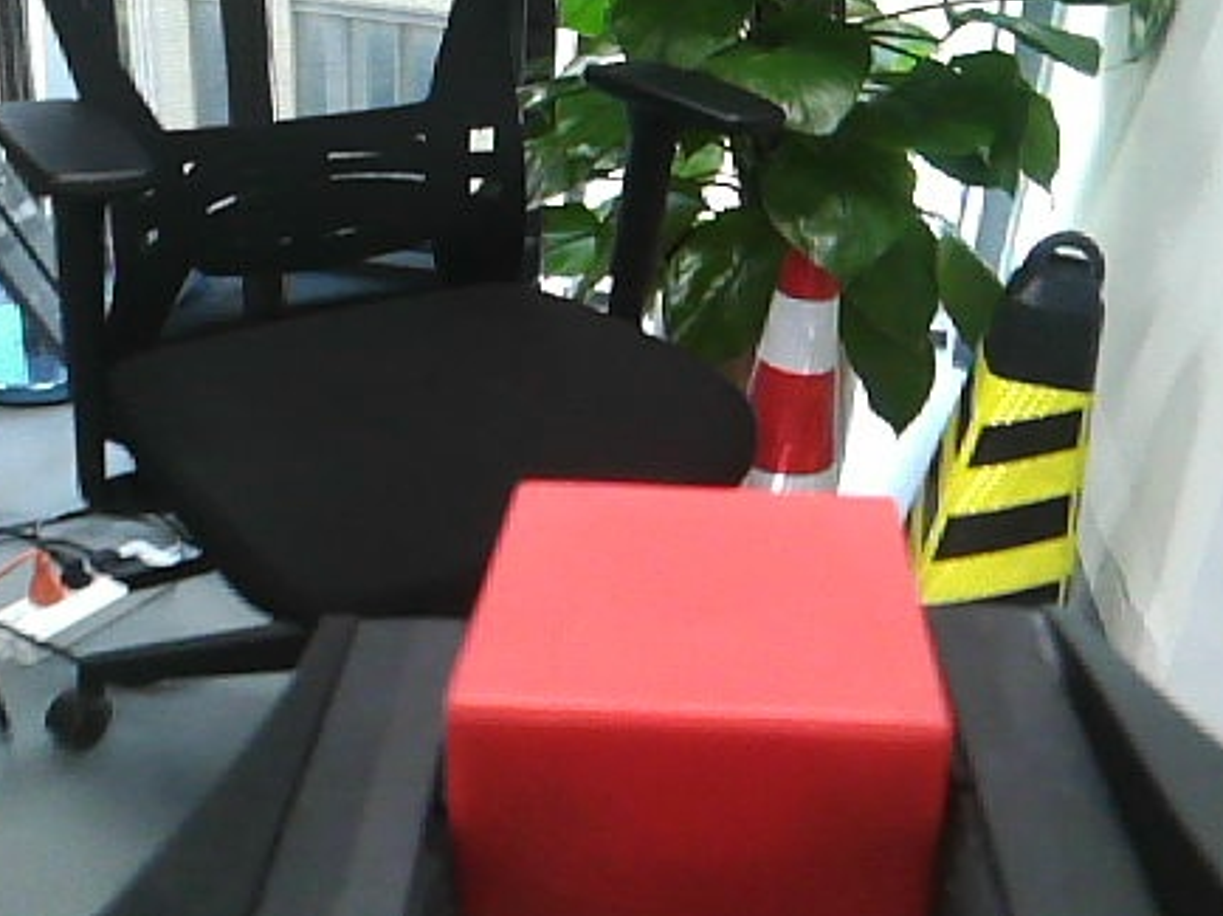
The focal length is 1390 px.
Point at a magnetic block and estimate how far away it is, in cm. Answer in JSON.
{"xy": [700, 739], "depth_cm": 8.1}
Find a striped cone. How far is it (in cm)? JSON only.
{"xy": [801, 342], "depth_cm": 165.2}
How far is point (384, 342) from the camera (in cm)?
141.1
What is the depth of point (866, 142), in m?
1.570
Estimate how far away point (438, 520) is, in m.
1.107
